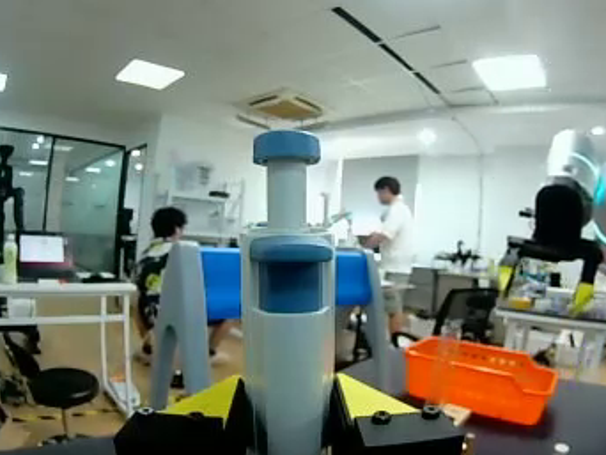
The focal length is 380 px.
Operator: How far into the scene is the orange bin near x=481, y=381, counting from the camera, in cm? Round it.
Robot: About 55 centimetres from the camera.
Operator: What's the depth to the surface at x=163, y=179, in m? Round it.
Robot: That's 4.70 metres.
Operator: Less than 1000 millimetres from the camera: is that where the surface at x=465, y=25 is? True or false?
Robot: false
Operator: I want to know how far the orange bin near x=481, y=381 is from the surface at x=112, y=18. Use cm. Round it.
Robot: About 320 centimetres, straight-line.
